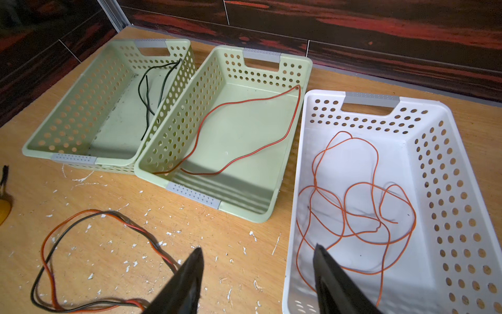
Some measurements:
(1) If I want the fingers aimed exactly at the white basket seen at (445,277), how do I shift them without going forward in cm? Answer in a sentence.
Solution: You point straight at the white basket seen at (445,277) after moving 23.7 centimeters to the right and 13.9 centimeters down.
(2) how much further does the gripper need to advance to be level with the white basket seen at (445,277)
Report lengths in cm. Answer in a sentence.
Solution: Along the tool axis, the white basket seen at (445,277) sits beyond the tool tip by 6.6 centimeters.
